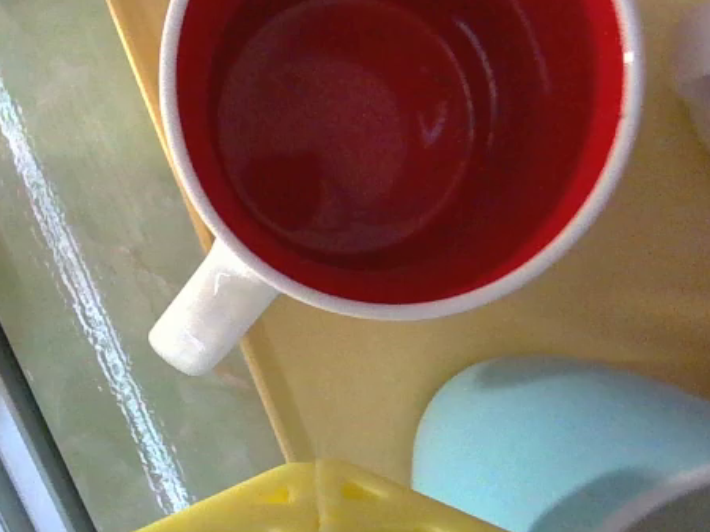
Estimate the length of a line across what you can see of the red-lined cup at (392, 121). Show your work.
Real size ~ 8.3 cm
Endpoints: (164, 121), (636, 121)
Size in the image = 636 - 164 = 472 px
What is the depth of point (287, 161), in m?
0.179
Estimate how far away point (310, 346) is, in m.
0.190
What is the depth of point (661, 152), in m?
0.192
